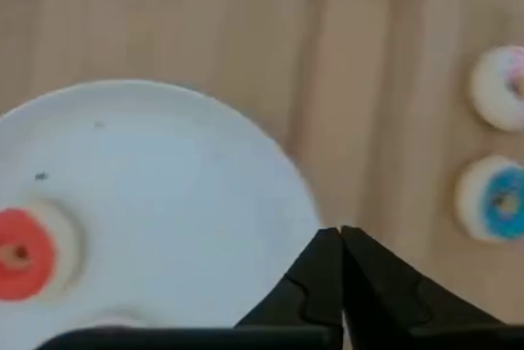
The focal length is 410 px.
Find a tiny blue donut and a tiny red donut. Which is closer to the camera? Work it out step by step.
Tiny blue donut: pixel (503, 194), depth ≈ 23.0 cm
Tiny red donut: pixel (10, 251), depth ≈ 19.1 cm
Compare the depths: 19.1 < 23.0
Answer: tiny red donut
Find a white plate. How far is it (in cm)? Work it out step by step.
Location: (182, 189)
Edge pixels: (61, 90), (122, 310)
Apparent size = √((122 − 61)² + (310 − 90)²) = 228 px
Actual size ≈ 11.6 cm
Distance from the camera = focal length × actual size / apparent size = 410 × 11.6 / 228 = 20.9 cm
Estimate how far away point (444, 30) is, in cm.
24.5
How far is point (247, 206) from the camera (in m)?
0.22
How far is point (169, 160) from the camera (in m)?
0.21
